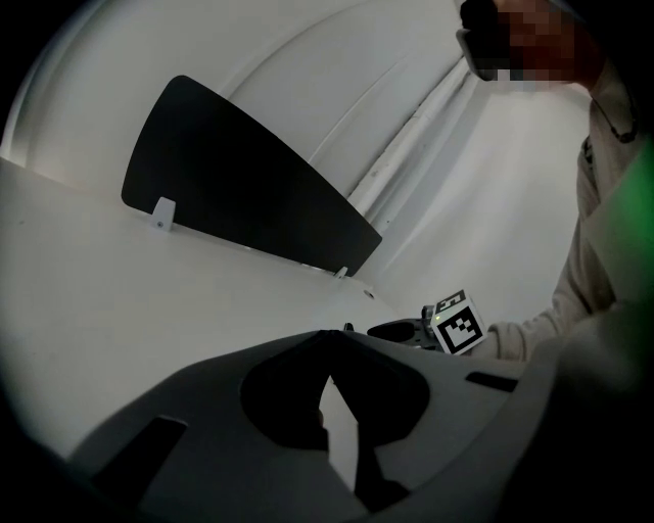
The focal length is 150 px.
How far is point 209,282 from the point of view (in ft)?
0.713

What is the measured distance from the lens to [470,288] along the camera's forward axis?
2.085 feet

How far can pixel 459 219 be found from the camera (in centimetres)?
71.3

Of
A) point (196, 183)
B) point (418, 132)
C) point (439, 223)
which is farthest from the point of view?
point (439, 223)

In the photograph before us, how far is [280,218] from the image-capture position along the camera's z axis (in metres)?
0.360

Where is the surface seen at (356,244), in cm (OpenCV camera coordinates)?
(11.3, -6.6, 59.7)

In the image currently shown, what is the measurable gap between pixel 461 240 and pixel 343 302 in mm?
764

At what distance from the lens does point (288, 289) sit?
13.96 inches

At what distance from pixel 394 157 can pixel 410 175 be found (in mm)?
211

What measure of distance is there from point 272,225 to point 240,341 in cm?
26.9

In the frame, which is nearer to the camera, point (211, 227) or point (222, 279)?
point (222, 279)

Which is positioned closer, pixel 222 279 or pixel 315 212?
pixel 222 279

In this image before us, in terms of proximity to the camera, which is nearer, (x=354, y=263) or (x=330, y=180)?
(x=330, y=180)

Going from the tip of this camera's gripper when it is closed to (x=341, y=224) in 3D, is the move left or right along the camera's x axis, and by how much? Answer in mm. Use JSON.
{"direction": "right", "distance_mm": 39}

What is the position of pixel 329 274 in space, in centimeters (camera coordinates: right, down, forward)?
(0.9, 5.3, 63.2)

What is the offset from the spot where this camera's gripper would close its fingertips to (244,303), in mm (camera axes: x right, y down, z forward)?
(-146, 18, 125)

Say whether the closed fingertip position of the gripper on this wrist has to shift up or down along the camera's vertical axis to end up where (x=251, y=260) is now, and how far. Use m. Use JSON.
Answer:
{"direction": "up", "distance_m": 0.054}

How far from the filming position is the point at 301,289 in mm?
395

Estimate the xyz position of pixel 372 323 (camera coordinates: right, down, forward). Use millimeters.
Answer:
(154, 212, 496)

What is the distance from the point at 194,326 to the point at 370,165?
0.726 meters

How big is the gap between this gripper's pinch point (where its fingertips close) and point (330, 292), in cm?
38.2

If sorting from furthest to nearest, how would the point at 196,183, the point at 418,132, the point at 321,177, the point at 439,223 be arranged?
the point at 439,223, the point at 418,132, the point at 321,177, the point at 196,183

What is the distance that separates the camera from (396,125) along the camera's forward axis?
19.82 inches

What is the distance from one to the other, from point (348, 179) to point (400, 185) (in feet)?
0.983

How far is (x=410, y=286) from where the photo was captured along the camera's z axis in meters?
0.829

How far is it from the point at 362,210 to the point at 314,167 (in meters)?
0.233

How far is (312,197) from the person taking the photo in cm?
37.1
